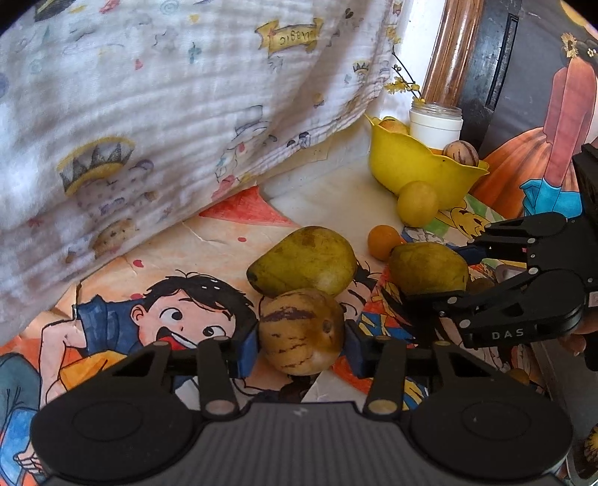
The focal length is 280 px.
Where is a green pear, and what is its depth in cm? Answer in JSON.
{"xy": [304, 259], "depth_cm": 16.8}
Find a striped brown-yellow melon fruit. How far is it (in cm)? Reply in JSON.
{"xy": [301, 330], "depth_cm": 12.5}
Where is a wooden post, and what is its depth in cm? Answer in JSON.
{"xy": [450, 48], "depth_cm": 35.6}
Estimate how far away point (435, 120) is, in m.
0.313
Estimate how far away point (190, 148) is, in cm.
13.1
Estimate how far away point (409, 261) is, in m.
0.210
